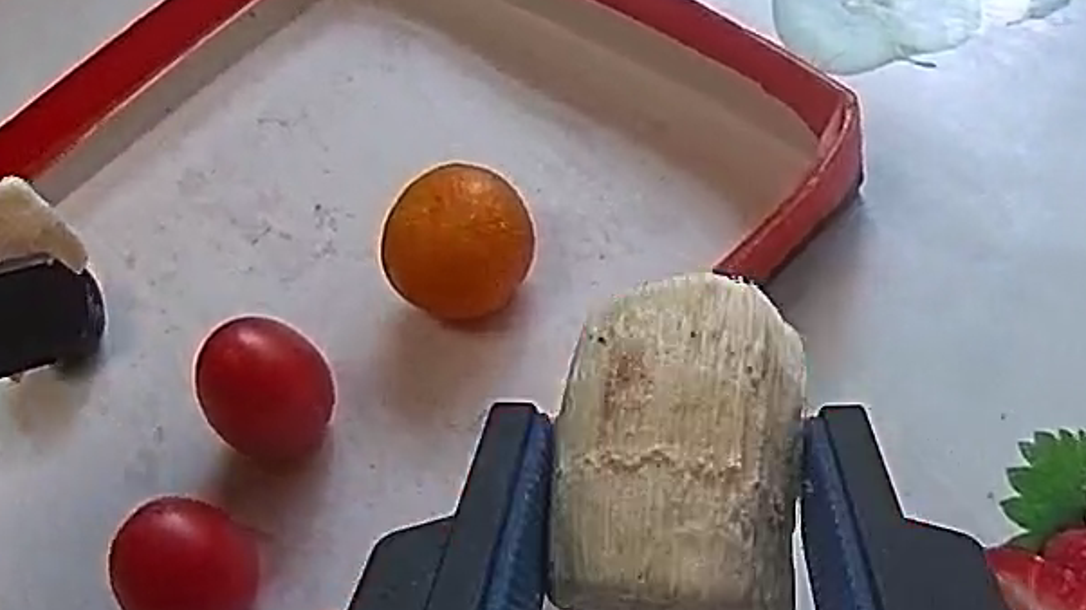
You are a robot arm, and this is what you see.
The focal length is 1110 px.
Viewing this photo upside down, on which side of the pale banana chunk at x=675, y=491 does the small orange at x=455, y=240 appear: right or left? right
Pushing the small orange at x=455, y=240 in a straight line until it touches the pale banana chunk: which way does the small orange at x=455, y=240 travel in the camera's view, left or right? right
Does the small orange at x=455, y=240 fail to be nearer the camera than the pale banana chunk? yes
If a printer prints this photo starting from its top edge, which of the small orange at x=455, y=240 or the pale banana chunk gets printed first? the small orange
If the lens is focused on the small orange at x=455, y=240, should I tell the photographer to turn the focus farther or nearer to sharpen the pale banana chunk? nearer
